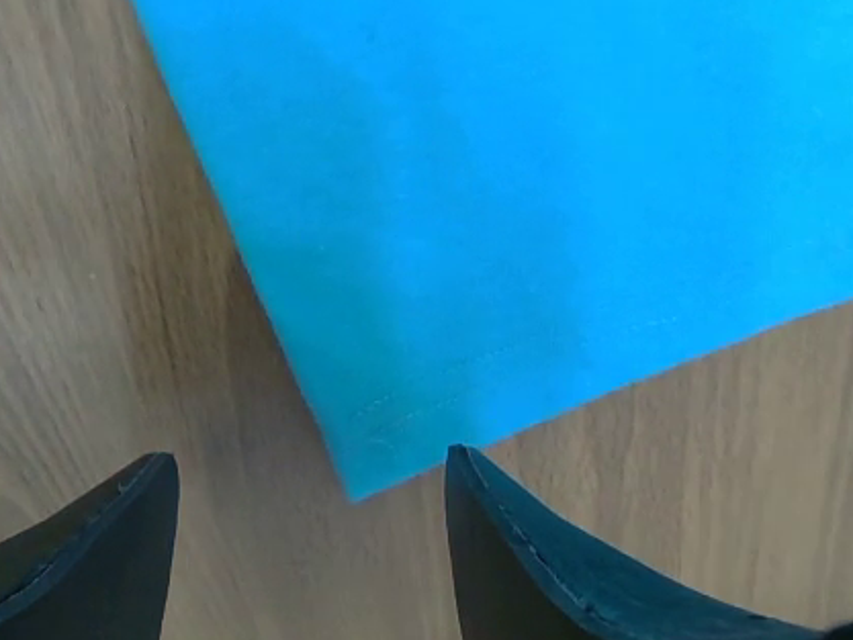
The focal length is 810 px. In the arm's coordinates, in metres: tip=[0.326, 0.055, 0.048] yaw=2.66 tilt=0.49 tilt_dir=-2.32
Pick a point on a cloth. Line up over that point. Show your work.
Cloth: pixel (545, 131)
Going straight down, the gripper lands at: (296, 407)
Offset right in the image ≈ 0.049 m
Offset up in the image ≈ 0.056 m
Image right, in the arm's axes = (cos(yaw), sin(yaw)) = (cos(2.66), sin(2.66)) = (-0.886, 0.463)
Image up, in the arm's axes = (-sin(yaw), cos(yaw)) = (-0.463, -0.886)
Move = offset right × image right + offset up × image up = 0.049 × (-0.886, 0.463) + 0.056 × (-0.463, -0.886) = (-0.069, -0.027) m
Target = tip + move = (0.326, 0.055) + (-0.069, -0.027) = (0.257, 0.028) m
Length of the move = √((-0.069)² + (-0.027)²) = 0.074 m
Lined up before moving (within 0.02 m)? 0.074 ≥ 0.02, so no
